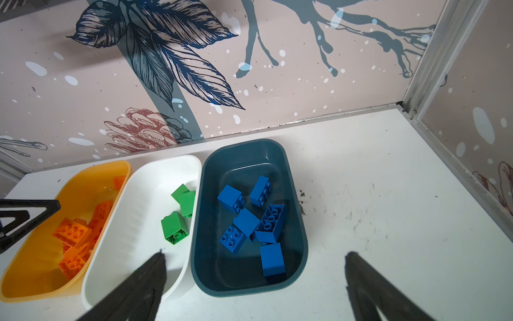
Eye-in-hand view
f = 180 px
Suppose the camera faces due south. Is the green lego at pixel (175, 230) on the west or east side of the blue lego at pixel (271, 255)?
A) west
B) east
B
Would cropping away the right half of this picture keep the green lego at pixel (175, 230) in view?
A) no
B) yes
B
